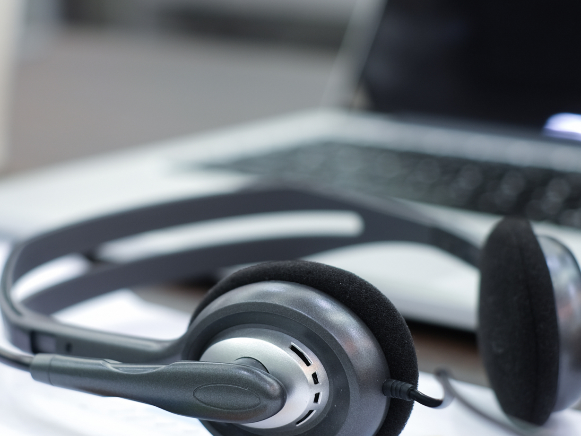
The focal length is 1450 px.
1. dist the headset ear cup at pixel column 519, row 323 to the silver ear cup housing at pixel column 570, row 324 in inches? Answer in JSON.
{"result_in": 0.6}
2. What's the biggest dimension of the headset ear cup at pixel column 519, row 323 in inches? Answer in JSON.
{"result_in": 2.3}
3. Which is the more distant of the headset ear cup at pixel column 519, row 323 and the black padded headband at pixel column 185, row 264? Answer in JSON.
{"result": "black padded headband"}
